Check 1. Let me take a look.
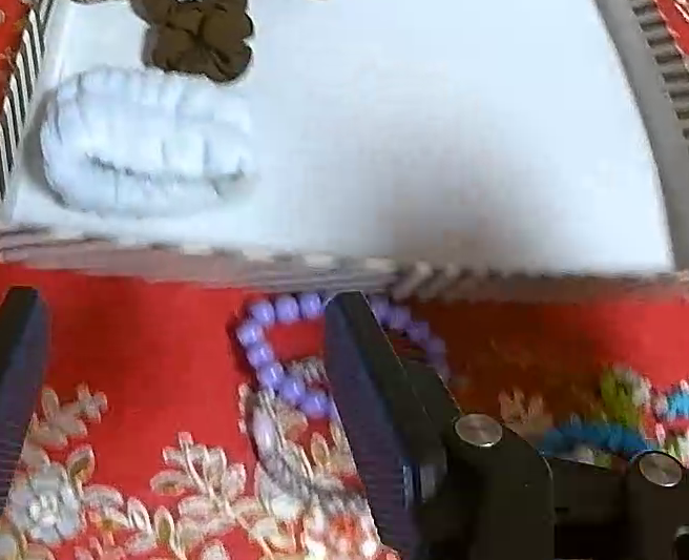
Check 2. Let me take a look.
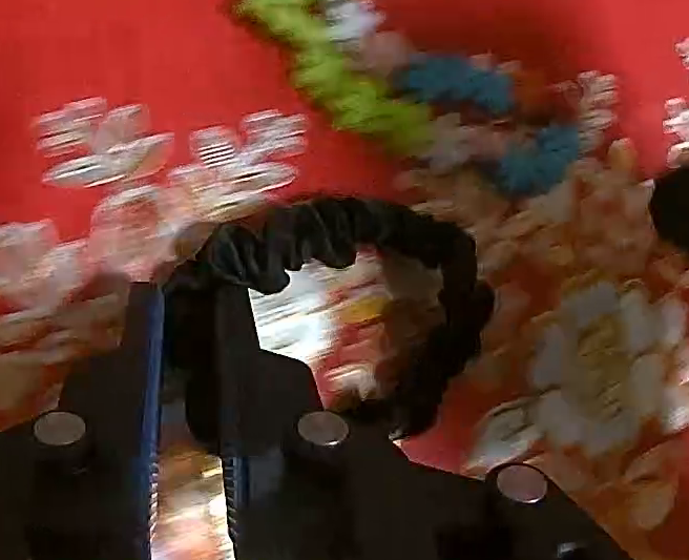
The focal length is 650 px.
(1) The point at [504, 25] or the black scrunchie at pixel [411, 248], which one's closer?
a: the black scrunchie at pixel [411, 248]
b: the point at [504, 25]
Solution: a
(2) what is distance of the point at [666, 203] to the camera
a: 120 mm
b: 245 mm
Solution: a
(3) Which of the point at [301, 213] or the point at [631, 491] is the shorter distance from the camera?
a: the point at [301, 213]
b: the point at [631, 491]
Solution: a
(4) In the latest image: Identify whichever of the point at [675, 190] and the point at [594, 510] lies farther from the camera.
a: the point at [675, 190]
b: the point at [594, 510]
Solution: b
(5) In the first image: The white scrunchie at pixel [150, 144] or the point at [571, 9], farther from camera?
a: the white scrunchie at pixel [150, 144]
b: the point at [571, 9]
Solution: b
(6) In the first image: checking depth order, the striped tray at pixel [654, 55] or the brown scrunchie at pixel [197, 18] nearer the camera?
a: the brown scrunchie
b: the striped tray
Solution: a
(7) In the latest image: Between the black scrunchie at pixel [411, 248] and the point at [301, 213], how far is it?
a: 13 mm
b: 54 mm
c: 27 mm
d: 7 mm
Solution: c
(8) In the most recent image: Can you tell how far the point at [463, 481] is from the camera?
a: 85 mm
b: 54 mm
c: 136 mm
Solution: a
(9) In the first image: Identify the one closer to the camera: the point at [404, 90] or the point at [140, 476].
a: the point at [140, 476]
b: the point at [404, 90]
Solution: a
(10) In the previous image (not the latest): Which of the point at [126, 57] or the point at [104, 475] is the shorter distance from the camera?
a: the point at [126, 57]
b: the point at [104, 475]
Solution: b
